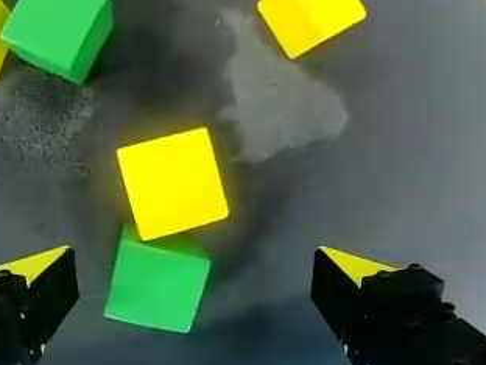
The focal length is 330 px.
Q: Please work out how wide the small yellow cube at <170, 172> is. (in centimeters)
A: about 2.8 cm
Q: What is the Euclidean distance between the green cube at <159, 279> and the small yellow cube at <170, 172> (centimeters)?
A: about 3.4 cm
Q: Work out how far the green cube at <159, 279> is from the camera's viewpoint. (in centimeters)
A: about 9.4 cm
